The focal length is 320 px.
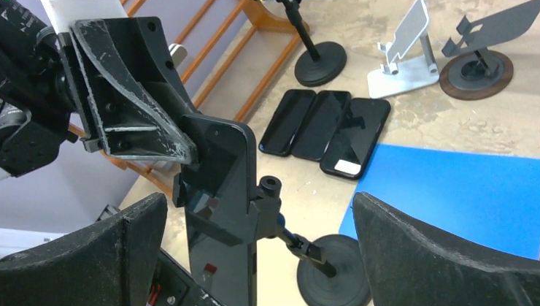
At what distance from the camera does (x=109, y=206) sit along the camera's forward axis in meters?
0.801

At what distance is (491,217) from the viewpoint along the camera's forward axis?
0.379m

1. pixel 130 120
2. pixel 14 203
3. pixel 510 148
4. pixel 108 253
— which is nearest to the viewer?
pixel 108 253

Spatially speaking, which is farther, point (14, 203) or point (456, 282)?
point (14, 203)

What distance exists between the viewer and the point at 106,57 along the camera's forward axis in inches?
8.40

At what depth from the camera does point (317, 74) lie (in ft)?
2.110

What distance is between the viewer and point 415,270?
8.8 cm

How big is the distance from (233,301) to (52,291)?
0.186 meters

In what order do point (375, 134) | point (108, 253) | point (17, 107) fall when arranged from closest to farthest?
point (108, 253) → point (17, 107) → point (375, 134)

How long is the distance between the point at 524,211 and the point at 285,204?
0.319m

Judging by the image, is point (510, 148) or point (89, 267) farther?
point (510, 148)

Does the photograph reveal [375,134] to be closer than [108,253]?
No

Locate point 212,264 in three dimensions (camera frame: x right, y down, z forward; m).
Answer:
(-0.044, 0.085, 0.237)

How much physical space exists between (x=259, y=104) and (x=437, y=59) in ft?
1.153

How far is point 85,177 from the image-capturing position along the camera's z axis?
741 mm

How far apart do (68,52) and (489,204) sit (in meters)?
0.461

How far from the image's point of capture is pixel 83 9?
22.0 cm

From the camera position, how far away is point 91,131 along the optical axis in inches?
9.46

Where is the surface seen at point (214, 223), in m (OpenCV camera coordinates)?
(-0.040, 0.050, 0.223)

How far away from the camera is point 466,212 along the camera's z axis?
39.7 cm

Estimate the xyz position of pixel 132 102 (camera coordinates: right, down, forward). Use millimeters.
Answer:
(-96, -35, 219)

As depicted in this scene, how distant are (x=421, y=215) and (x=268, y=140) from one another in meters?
0.307
